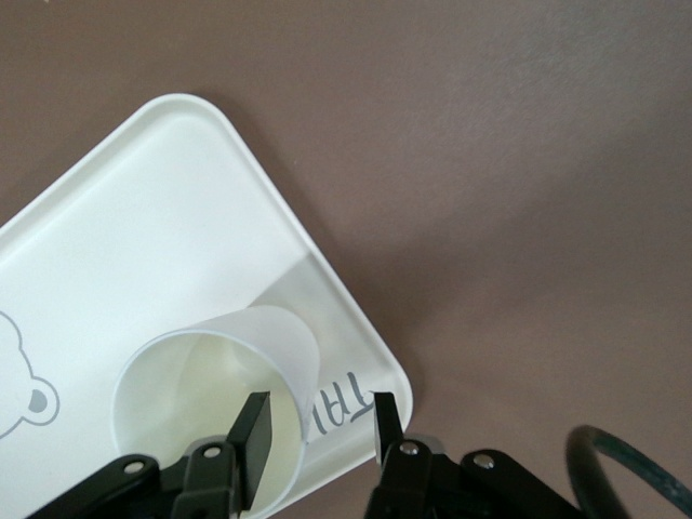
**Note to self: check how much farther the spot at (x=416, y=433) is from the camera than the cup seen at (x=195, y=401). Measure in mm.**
39 mm

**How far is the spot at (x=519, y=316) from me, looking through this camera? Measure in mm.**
219 mm

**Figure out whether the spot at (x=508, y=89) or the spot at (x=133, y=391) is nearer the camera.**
the spot at (x=133, y=391)

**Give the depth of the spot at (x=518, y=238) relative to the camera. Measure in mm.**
214 mm

